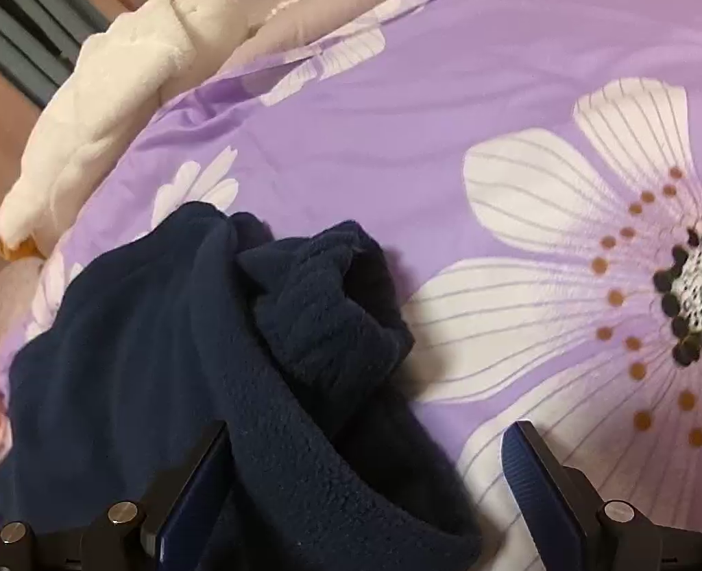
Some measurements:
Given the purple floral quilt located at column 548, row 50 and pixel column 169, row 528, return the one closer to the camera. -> pixel column 169, row 528
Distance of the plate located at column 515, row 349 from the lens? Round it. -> I can't tell, because I don't see any plate.
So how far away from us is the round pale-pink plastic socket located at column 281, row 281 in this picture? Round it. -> I don't see the round pale-pink plastic socket anywhere in the frame.
